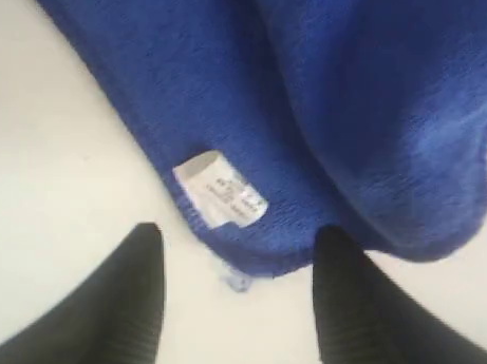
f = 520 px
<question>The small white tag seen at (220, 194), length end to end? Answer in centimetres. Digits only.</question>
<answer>2.8</answer>
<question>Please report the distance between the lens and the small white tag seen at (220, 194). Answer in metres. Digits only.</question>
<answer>0.164</answer>
